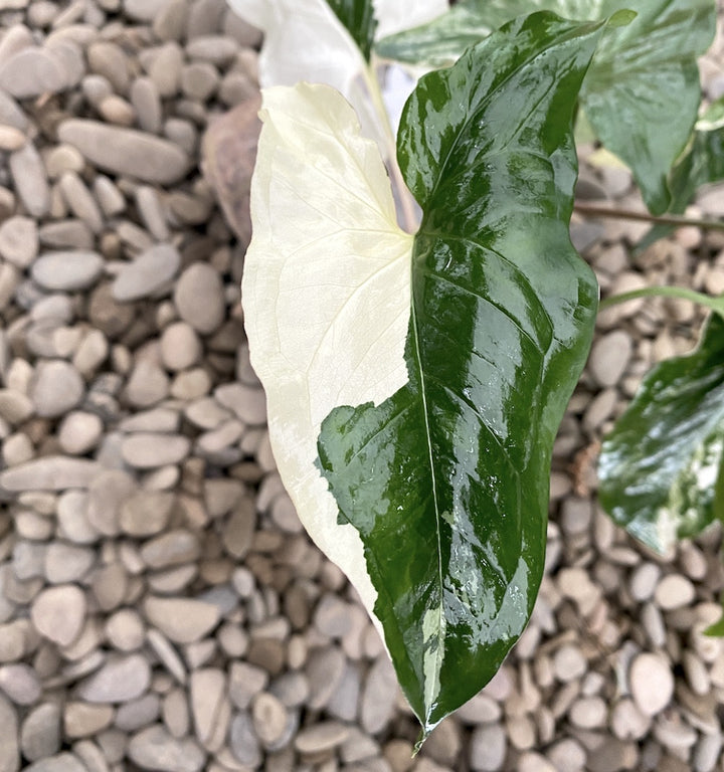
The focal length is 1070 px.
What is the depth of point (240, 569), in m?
0.430
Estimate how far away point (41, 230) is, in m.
0.452
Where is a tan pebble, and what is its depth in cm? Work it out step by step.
Position in the image: (651, 683)
Edges: (648, 653), (655, 715)
Span in the image = sqrt((655 - 648)^2 + (715 - 653)^2) = 62 px
Real span: about 2.6 cm
Distance from the camera = focal length * real span / span in the image = 1070 * 2.6 / 62 = 44.9 cm
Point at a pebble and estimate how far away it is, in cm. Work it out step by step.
Position in the image: (126, 151)
Edges: (59, 129), (186, 171)
Span in the image = sqrt((186 - 59)^2 + (171 - 129)^2) = 134 px
Real span: about 5.7 cm
Distance from the camera = focal length * real span / span in the image = 1070 * 5.7 / 134 = 45.5 cm
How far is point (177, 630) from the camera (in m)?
0.415
